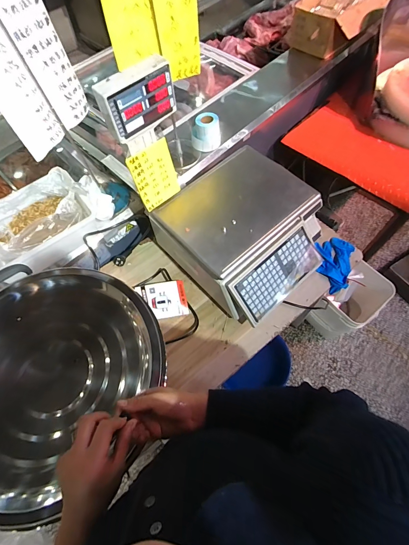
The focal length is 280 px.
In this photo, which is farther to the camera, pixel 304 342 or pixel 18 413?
pixel 304 342

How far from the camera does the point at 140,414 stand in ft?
1.38

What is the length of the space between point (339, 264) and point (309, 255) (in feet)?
0.49

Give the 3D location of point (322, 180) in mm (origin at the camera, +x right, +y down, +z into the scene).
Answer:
(792, -613, 1863)

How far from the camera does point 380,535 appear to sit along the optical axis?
15.3 centimetres

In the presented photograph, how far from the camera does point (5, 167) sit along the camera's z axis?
1.33 m

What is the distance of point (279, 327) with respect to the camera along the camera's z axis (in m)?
0.77

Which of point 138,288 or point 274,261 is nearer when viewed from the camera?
point 274,261

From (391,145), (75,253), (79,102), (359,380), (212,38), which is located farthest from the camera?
(212,38)

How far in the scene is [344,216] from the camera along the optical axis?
1.81m

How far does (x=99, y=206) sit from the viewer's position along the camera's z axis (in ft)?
2.63

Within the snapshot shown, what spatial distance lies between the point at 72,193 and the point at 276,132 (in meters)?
0.91

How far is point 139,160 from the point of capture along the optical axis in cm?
62.5

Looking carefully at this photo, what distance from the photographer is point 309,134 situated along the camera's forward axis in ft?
3.88

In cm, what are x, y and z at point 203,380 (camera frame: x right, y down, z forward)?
(-0.3, 28.1, 72.2)

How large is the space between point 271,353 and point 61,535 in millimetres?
1013

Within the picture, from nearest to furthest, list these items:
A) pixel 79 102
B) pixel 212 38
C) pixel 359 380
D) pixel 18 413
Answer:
pixel 18 413 < pixel 79 102 < pixel 359 380 < pixel 212 38

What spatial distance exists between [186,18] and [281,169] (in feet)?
1.38

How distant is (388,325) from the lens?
4.737 ft

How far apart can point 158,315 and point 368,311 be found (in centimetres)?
104.2

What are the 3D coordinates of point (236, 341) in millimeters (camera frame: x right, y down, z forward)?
(87, 187, 757)

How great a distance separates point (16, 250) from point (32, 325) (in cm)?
21.5
